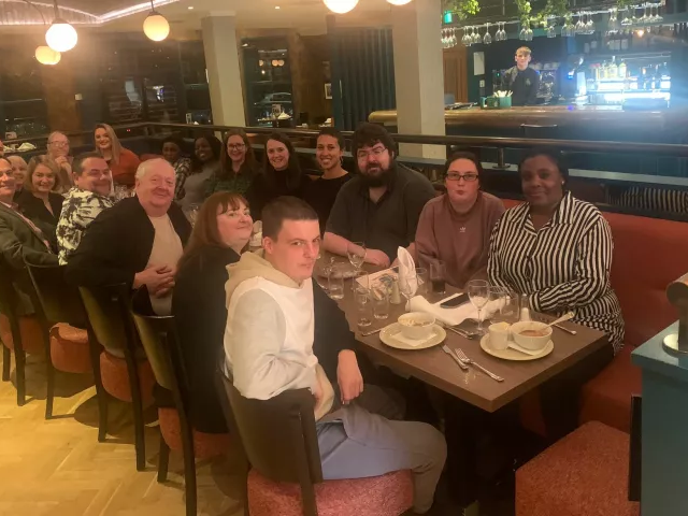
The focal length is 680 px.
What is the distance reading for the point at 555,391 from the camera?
8.13 ft

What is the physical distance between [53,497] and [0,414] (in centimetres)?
110

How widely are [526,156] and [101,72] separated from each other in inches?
448

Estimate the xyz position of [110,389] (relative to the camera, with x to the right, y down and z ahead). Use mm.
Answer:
(-1119, 631, 3266)

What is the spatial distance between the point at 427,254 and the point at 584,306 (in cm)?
85

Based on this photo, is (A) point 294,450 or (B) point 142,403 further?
(B) point 142,403

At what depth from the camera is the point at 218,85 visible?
910 centimetres

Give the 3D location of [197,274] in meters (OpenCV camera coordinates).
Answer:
(-0.50, 0.06, 2.33)

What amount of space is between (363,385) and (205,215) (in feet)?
2.86

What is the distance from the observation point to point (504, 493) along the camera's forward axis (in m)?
2.66

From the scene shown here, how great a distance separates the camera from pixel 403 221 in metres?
3.77

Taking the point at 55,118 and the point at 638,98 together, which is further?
the point at 55,118

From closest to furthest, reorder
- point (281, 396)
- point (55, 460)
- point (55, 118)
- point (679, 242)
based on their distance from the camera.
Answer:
1. point (281, 396)
2. point (679, 242)
3. point (55, 460)
4. point (55, 118)

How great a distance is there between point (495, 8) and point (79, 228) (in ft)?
22.7

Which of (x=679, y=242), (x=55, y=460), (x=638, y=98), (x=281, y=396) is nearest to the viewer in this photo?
(x=281, y=396)

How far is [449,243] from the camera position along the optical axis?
326cm

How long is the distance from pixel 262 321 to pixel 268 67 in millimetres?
12934

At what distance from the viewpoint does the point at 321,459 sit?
2038 mm

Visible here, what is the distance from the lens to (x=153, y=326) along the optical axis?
92.7 inches

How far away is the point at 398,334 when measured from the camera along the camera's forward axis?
238 cm

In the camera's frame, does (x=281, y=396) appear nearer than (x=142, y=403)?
Yes

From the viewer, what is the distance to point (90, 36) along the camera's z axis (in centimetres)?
1223

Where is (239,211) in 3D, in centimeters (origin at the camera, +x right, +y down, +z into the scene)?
(-40, -18, 261)
